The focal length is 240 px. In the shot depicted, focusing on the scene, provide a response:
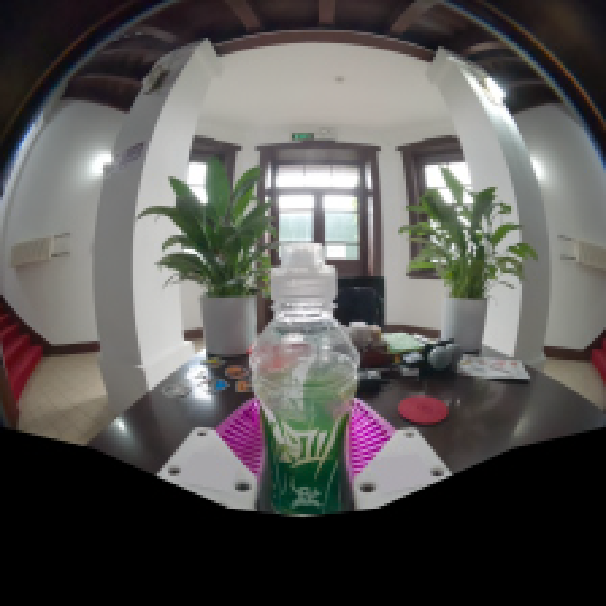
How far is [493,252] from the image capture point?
54.4 cm

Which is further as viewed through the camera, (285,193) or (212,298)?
(285,193)

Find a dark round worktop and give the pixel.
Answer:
(163, 407)

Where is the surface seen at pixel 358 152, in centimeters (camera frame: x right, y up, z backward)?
(86.6, 239.0, -317.9)

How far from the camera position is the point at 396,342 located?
23.03 inches

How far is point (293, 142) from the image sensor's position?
125.72 inches

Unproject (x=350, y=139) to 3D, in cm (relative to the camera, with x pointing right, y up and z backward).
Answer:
(74.3, 263.4, -311.7)

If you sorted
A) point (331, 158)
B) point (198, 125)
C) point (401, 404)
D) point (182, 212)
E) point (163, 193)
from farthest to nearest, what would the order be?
point (331, 158), point (198, 125), point (163, 193), point (182, 212), point (401, 404)

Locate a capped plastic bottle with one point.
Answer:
(304, 380)

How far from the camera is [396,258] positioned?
10.716 ft

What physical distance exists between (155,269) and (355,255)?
3.092 metres

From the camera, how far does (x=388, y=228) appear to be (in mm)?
3232

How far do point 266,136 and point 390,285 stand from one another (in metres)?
3.171

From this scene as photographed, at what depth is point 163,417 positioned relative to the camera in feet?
0.946

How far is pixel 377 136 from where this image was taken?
304.8 cm

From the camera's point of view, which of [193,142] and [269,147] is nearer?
[193,142]

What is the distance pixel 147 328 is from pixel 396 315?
322.6 cm

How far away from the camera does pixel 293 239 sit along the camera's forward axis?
3763 millimetres

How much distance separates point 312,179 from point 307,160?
38.6 cm
